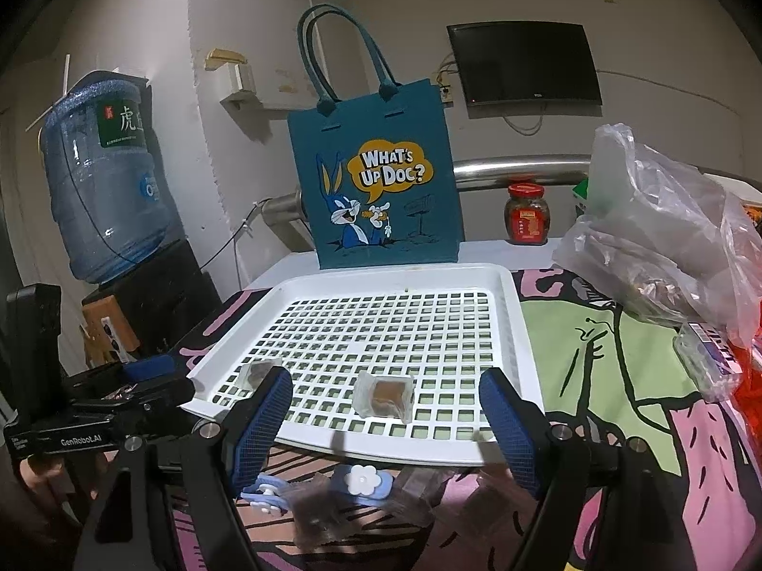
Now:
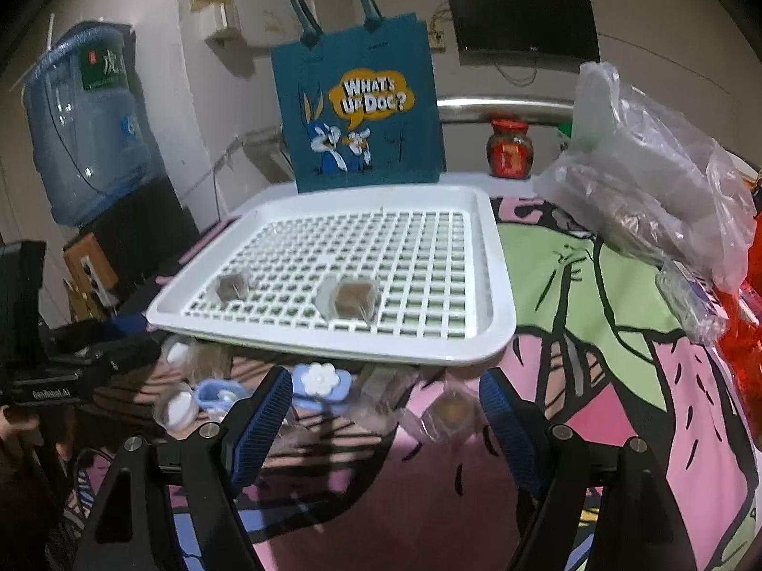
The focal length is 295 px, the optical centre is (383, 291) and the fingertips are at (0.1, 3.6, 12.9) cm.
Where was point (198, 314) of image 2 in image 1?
[229, 399]
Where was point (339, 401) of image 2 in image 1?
[380, 498]
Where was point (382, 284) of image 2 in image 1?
[414, 377]
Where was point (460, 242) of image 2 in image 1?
[487, 327]
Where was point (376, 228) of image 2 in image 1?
[403, 313]
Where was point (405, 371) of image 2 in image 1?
[442, 470]
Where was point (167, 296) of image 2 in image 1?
[196, 376]
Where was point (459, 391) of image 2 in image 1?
[493, 486]
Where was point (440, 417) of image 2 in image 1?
[475, 512]
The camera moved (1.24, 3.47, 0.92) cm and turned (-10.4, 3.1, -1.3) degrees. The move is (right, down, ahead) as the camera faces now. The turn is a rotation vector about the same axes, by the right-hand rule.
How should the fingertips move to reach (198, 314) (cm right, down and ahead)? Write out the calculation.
In image 1: (229, 399)
Lens distortion: too large to triangulate
Depth by eye ≈ 25.0 cm
Right of the camera ≈ -18.3 cm
Down from the camera ≈ 2.2 cm
From the fingertips = (right, down, depth) - fingertips = (-18.3, 2.2, 25.0) - (0.1, 3.6, 12.9) = (-18.4, -1.4, 12.1) cm
Would closing now pinch that exact spot? no
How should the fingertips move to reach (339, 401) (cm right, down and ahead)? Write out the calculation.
In image 1: (380, 498)
Lens distortion: too large to triangulate
Depth by eye ≈ 15.3 cm
Right of the camera ≈ -2.5 cm
Down from the camera ≈ 6.0 cm
From the fingertips = (right, down, depth) - fingertips = (-2.5, 6.0, 15.3) - (0.1, 3.6, 12.9) = (-2.6, 2.4, 2.4) cm
Would closing now pinch that exact spot? no
